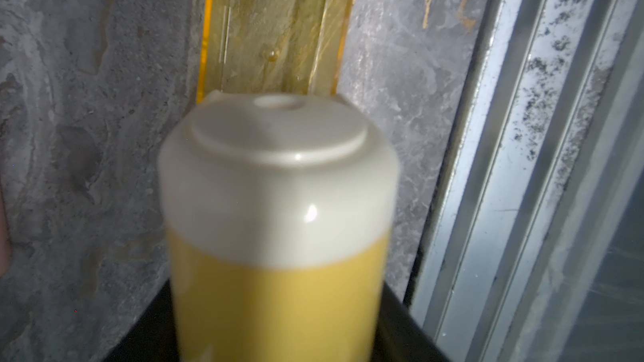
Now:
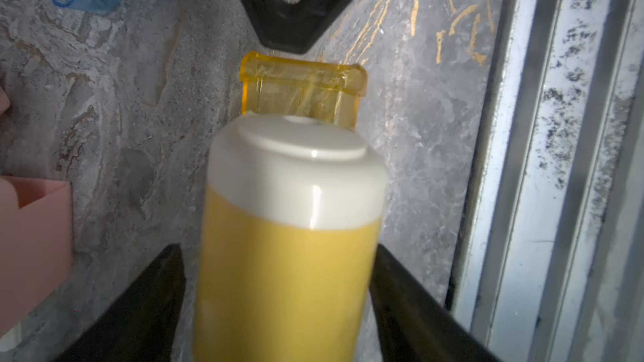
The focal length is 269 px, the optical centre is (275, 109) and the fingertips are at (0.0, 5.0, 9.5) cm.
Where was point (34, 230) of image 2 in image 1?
out of view
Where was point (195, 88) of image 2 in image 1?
[144, 53]
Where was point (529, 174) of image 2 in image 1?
[504, 146]
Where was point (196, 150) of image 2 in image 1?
[149, 126]
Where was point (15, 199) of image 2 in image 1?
out of view
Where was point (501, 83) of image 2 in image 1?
[487, 52]
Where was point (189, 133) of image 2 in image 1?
[139, 107]
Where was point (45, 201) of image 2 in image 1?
out of view
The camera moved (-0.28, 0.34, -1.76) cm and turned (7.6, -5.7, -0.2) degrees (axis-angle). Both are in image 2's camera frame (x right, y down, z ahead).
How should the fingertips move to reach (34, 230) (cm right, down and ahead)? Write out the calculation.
Same point in image 1: out of view, so can't triangulate
Depth ≈ 12.9 cm
Right of the camera ≈ -11.6 cm
Down from the camera ≈ 5.5 cm
Offset = (right, down, depth) − fingertips = (-11.6, 5.5, 12.9) − (0.0, 5.0, 9.5) = (-11.6, 0.5, 3.4) cm
Between the fingers? no
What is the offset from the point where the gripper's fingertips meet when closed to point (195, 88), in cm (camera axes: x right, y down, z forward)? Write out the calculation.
Same point in image 1: (144, 53)
Lens distortion: small
Corrected for the turn = (144, 53) rotated by (-7.6, 5.7, 0.2) degrees = (178, 91)
Disparity in x = 178 − 195 = -17 px
Pixels from centre = 178 − 275 = -97 px
Depth = (focal length × move right − pixels from centre × move ahead) / disparity = (269 × (-0.28) − (-97) × (-1.76)) / (-17) = (-75.32 − 170.72) / (-17) = -246.04 / (-17) = 14.5 cm
Right of the camera = (x − centre x) × depth / focal length = (195 − 275) × 14.5 / 269 = -4.3 cm
Down from the camera = (y − centre y) × depth / focal length = (88 − 109) × 14.5 / 269 = -1.1 cm
Offset = (right, down, depth) − fingertips = (-4.3, -1.1, 14.5) − (0.0, 5.0, 9.5) = (-4.3, -6.1, 5.0) cm
Between the fingers? no
